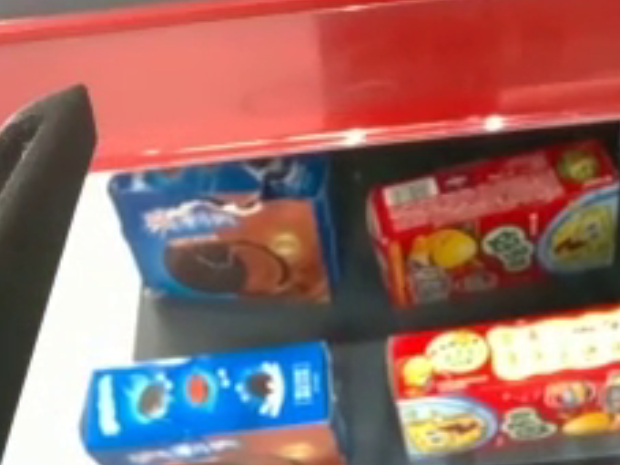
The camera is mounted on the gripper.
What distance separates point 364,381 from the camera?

576 mm

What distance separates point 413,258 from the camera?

567 mm

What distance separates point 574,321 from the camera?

492 mm

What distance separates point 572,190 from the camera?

541 mm

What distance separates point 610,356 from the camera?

478 mm

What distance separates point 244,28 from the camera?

211 mm

